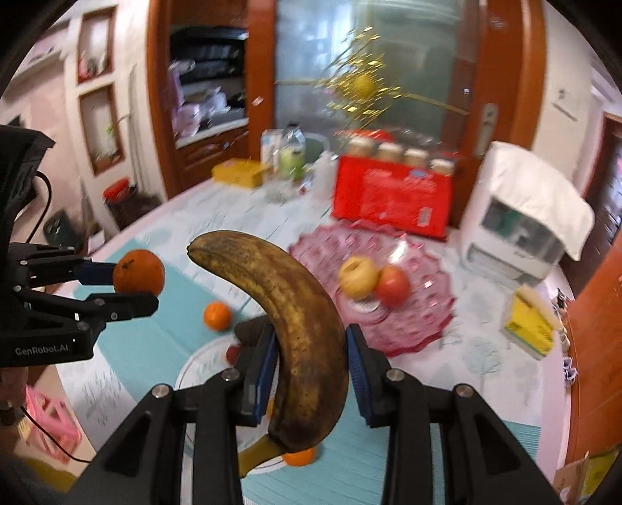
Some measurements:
| farther from lens, the spot at (137, 169) or the spot at (396, 169) | The spot at (137, 169) |
| the spot at (223, 131) z-depth | 1427 mm |
| estimated depth of the spot at (480, 350) | 318 mm |
| depth of the spot at (299, 432) | 86 mm |
| closer: the spot at (463, 106) or the spot at (138, 341) | The spot at (138, 341) |
| point-to-point distance the spot at (137, 169)–the spot at (138, 341) | 1456 mm |
